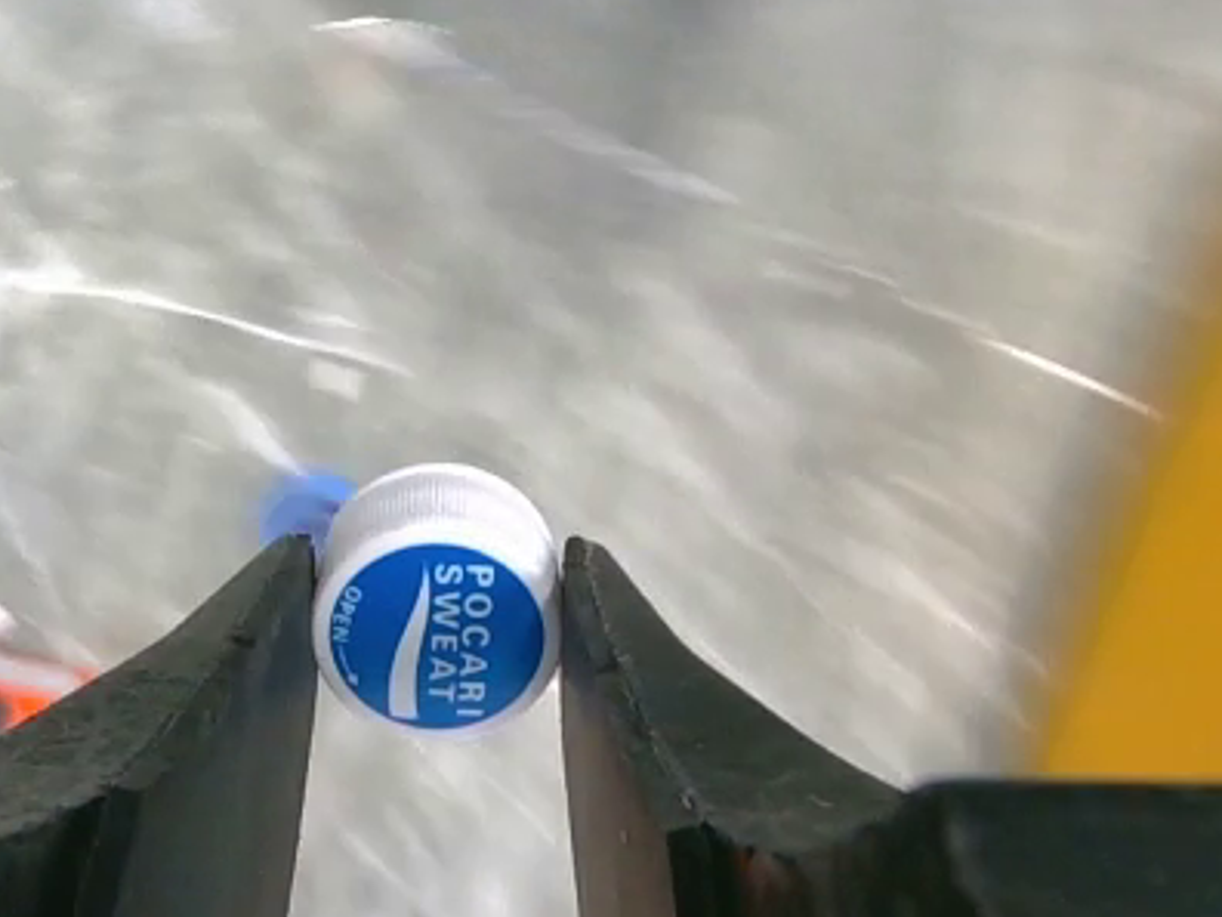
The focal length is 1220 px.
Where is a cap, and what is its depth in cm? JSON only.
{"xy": [439, 563], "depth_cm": 13.2}
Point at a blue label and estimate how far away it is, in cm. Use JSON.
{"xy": [439, 634], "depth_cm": 13.5}
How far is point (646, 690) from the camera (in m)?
0.09
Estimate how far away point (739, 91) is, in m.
0.34
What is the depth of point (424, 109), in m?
0.32
